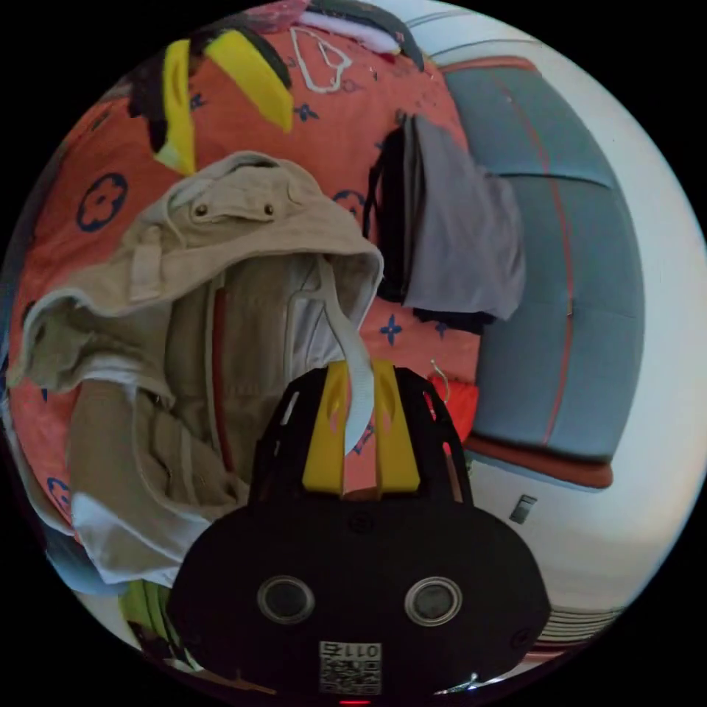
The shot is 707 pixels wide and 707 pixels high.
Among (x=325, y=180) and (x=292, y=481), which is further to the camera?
(x=325, y=180)

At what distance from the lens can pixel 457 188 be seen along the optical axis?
0.756 ft

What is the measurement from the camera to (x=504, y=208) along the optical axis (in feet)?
0.949

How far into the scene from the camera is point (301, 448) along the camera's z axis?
0.068 m

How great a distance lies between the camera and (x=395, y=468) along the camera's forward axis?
6.3 cm

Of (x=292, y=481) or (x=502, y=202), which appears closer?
(x=292, y=481)

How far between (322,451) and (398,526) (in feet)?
0.118

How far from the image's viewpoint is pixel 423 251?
241 mm

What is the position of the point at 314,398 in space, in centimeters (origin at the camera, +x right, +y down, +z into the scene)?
(-1.9, 1.6, 8.9)

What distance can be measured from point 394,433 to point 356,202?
324 millimetres

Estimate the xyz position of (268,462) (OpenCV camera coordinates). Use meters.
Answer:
(-0.031, 0.036, 0.064)

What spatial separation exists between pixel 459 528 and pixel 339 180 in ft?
1.232

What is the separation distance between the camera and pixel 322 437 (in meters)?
0.073

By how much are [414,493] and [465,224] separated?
34.6cm

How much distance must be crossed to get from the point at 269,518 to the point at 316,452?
0.092ft

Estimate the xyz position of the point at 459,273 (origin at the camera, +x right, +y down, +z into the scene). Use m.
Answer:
(0.154, -0.130, 0.271)

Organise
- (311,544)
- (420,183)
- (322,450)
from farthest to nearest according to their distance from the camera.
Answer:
1. (420,183)
2. (322,450)
3. (311,544)

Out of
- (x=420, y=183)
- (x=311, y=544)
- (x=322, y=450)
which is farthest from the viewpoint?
(x=420, y=183)

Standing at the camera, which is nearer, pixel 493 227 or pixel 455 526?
pixel 455 526

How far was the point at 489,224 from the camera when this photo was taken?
27.0cm

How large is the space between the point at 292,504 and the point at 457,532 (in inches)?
1.80

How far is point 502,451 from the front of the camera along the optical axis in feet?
1.923

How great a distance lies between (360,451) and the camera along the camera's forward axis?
370 millimetres
